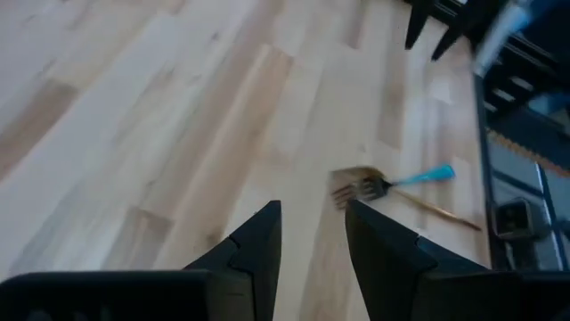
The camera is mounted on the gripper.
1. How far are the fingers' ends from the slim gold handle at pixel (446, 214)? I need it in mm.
318
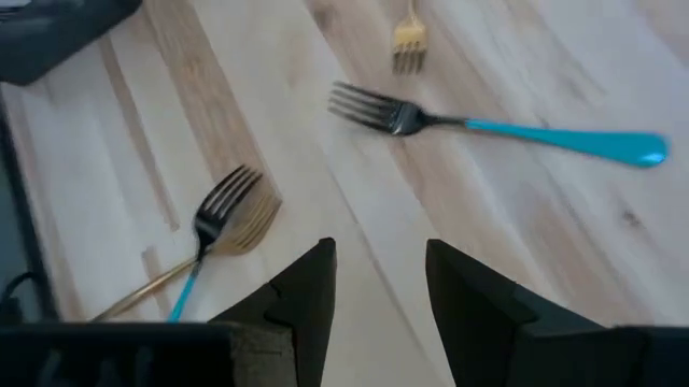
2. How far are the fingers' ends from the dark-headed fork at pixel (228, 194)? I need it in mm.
179
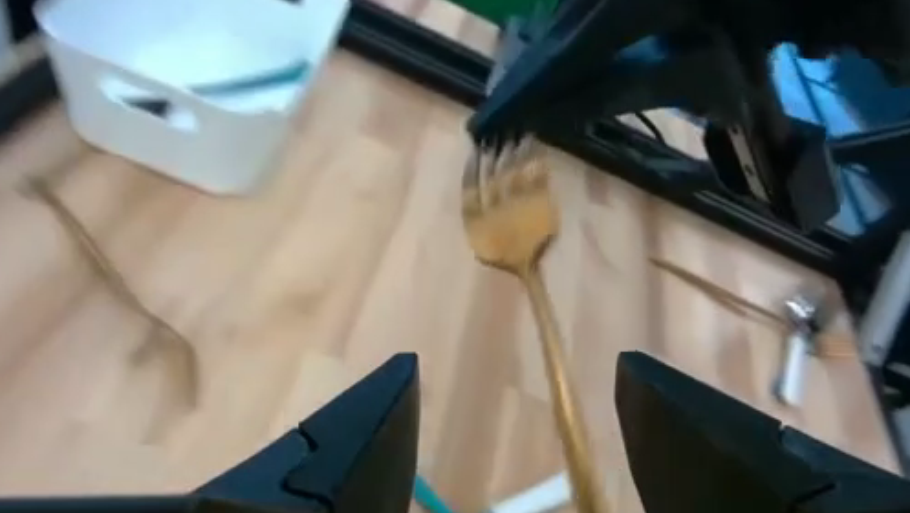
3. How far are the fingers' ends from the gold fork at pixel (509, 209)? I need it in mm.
70
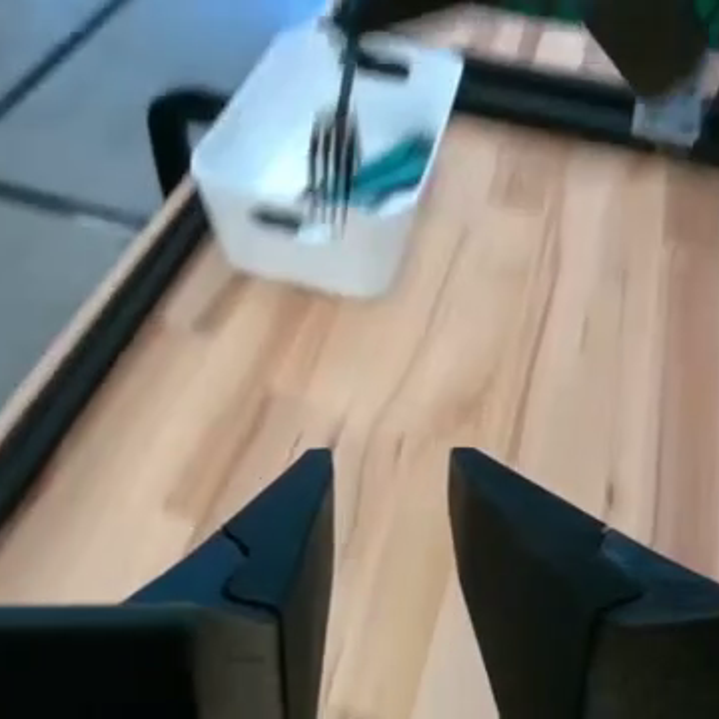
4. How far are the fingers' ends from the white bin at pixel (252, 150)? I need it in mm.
404
